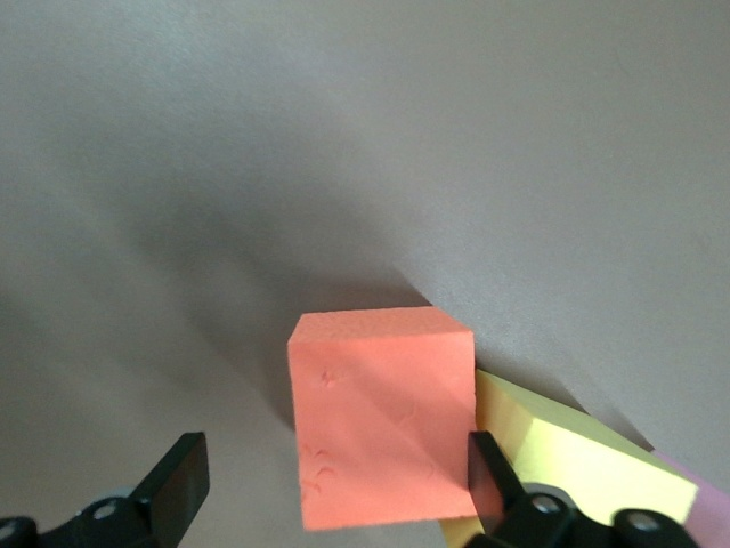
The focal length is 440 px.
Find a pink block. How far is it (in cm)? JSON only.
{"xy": [708, 522], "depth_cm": 20.5}
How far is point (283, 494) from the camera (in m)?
0.200
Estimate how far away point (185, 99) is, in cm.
19.3
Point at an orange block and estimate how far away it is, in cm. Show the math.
Location: (383, 377)
Edge pixels: (295, 422), (474, 410)
Size in pixels = √((474 - 295)² + (422 - 410)²) = 179 px
Actual size ≈ 5.7 cm
Depth = focal length · actual size / size in pixels = 440 · 5.7 / 179 = 14.0 cm
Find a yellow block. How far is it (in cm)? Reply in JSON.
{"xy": [556, 445], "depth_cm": 13.9}
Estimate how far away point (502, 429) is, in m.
0.154
